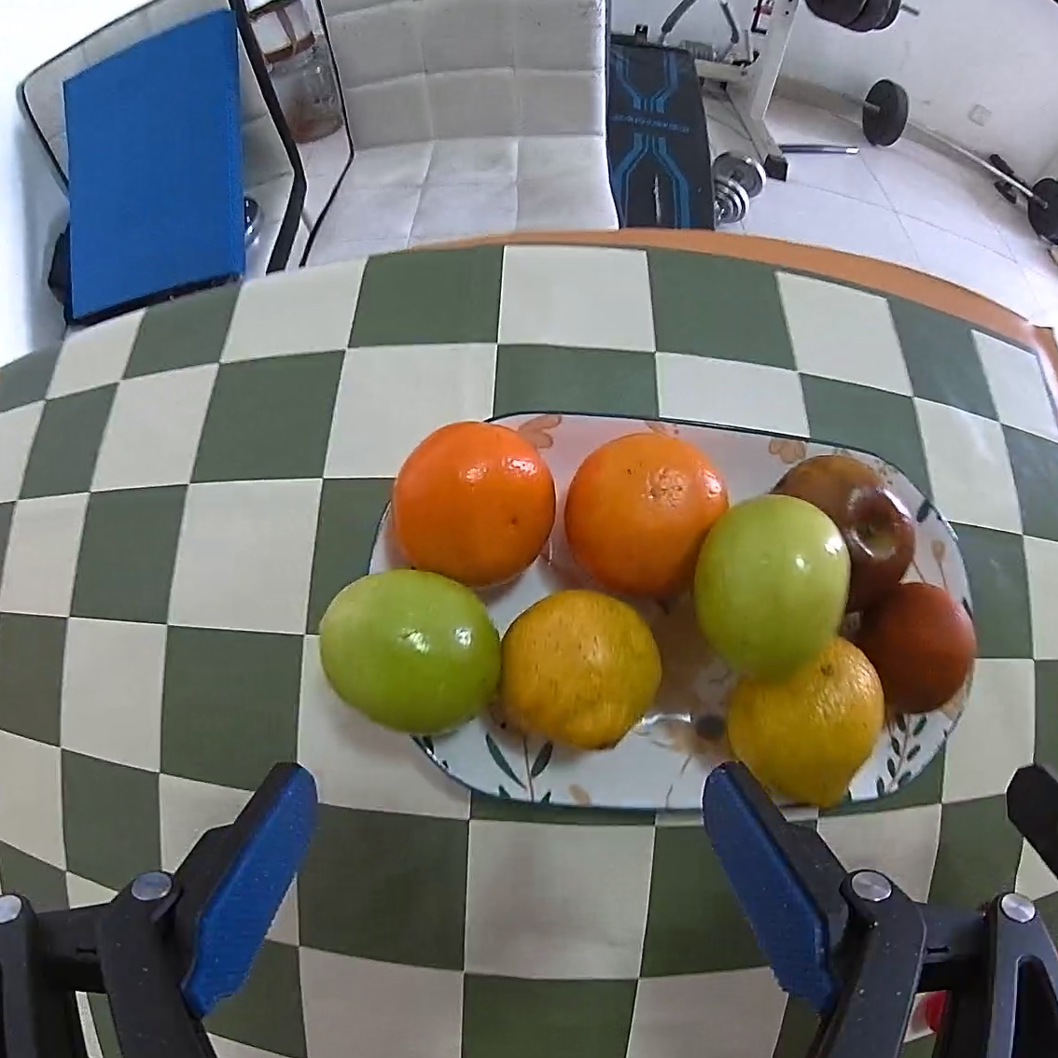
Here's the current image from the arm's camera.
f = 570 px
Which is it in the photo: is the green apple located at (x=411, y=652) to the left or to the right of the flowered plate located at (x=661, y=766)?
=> left
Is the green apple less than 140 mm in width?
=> yes
